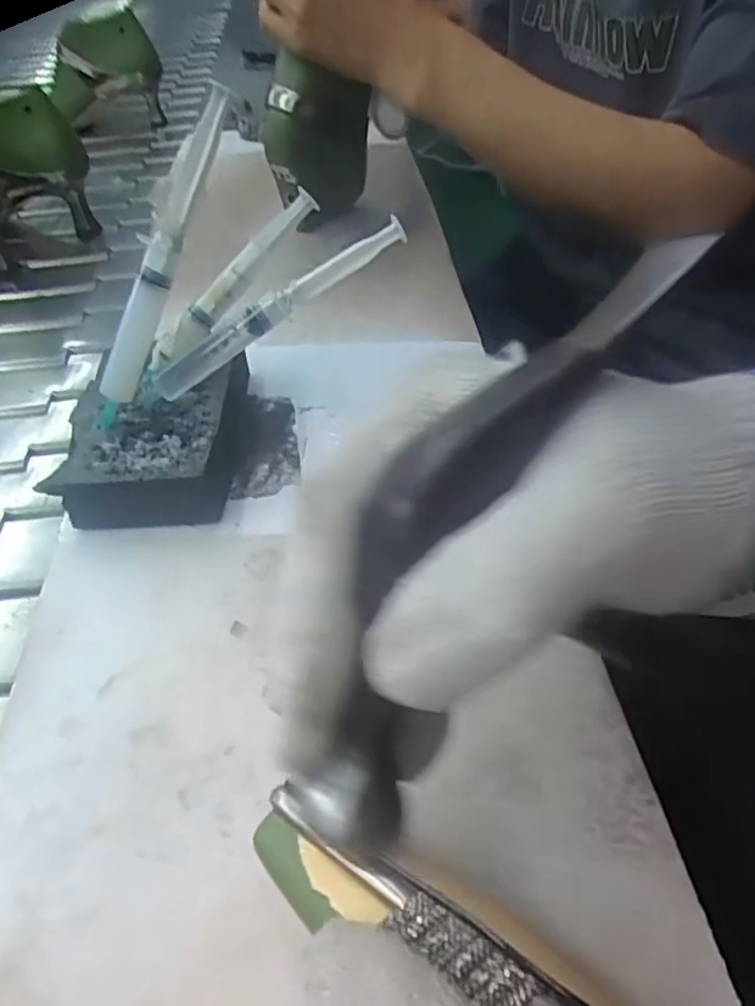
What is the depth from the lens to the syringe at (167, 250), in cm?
32.8
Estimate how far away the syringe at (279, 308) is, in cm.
36.6
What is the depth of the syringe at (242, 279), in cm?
38.2
